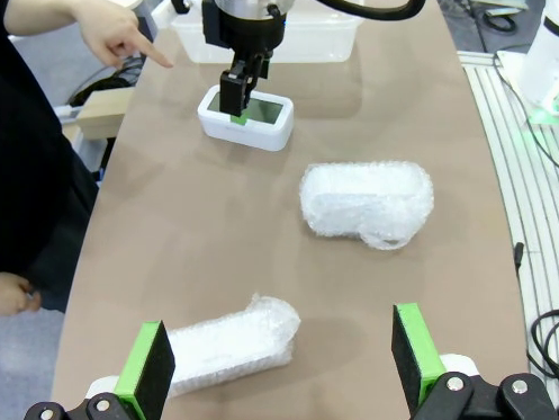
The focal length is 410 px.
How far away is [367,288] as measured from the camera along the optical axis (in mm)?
486

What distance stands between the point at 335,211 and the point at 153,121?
0.361 metres

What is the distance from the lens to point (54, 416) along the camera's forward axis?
0.083 m

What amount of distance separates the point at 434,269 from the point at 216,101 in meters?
0.392

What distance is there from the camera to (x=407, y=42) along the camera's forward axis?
2.324 feet

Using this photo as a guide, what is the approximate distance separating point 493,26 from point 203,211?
90.48 inches

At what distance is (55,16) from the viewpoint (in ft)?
1.634

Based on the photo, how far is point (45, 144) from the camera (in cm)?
61.7

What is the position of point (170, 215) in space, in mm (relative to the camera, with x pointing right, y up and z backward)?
(-152, -8, -555)

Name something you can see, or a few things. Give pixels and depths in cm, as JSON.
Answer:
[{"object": "clock", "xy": [270, 126], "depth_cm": 56.2}]

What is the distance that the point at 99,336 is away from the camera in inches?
18.65

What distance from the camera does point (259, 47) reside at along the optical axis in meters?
0.431

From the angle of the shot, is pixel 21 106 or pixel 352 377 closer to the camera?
pixel 352 377

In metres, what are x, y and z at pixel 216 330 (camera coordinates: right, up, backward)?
(-0.063, -0.120, -0.393)

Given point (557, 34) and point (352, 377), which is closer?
point (352, 377)

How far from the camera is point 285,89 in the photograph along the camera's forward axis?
2.169 ft

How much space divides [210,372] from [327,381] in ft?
0.459

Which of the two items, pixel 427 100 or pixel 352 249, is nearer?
pixel 352 249
